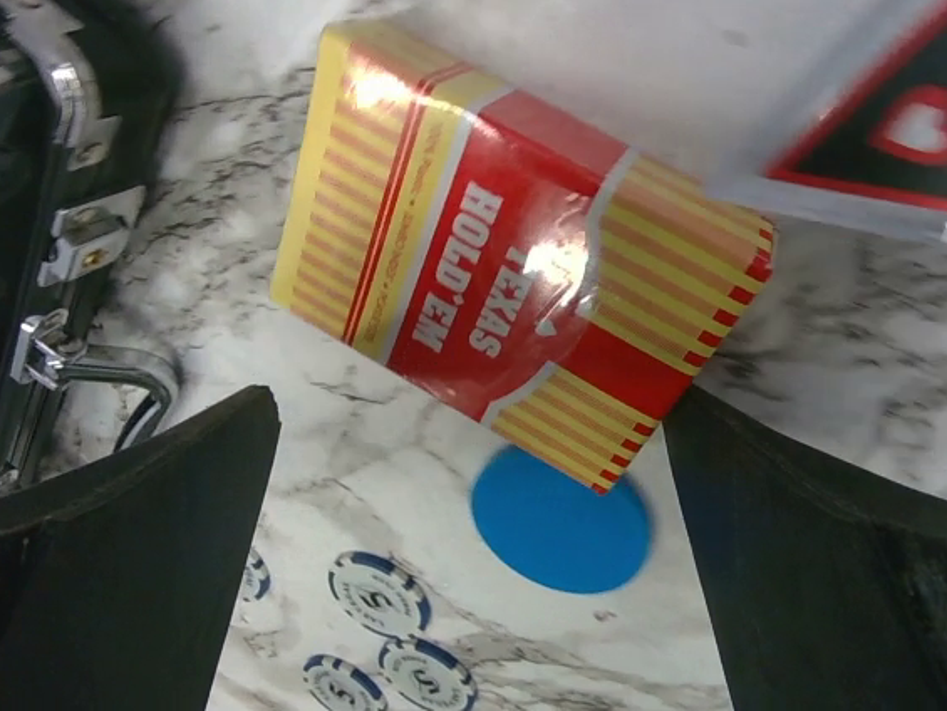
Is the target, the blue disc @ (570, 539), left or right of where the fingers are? right
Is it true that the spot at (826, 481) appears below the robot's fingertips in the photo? yes
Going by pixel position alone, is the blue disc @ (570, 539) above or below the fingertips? below
